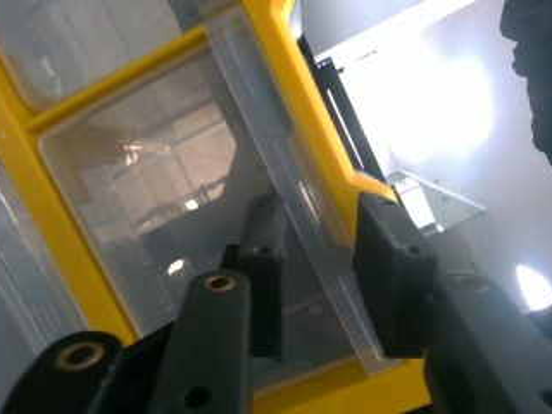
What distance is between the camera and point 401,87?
211.0 centimetres

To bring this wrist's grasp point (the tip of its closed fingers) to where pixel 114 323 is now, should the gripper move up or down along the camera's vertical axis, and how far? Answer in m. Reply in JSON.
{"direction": "down", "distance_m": 0.029}

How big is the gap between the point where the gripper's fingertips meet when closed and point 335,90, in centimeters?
157.5

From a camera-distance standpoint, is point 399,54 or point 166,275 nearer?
point 166,275

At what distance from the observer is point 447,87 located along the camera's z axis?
202.9 centimetres

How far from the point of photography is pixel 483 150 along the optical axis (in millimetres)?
2178

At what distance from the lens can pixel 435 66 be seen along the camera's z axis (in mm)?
2020

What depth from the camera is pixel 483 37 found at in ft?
6.08

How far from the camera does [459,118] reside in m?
2.07

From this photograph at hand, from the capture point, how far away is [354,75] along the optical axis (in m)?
2.15

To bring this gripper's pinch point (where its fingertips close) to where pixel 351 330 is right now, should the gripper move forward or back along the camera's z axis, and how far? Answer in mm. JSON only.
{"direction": "back", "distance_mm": 20}

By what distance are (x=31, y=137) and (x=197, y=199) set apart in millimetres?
70

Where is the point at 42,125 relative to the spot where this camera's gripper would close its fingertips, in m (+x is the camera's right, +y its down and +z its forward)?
(-0.090, -0.034, 0.014)

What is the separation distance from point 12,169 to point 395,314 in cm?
12.8

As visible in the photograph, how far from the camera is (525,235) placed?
235.9 centimetres

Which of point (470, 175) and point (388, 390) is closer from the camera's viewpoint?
point (388, 390)

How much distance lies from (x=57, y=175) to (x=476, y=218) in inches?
108.67

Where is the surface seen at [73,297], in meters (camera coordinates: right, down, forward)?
(-0.069, 0.031, 0.130)

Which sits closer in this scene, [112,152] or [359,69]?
[112,152]

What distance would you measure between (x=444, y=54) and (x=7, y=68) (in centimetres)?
224.1

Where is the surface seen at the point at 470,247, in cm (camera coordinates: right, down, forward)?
(138.5, 28.9, 262.4)

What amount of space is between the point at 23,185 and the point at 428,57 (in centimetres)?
225.6

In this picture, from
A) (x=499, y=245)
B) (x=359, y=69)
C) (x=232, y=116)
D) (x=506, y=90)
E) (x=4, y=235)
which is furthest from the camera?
(x=499, y=245)

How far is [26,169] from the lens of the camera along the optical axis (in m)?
0.13

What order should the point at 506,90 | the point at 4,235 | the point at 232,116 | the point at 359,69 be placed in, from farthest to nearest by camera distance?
the point at 359,69
the point at 506,90
the point at 4,235
the point at 232,116

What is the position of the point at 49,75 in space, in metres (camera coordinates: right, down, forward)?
(-0.070, -0.041, 0.118)

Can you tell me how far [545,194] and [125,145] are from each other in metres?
2.68
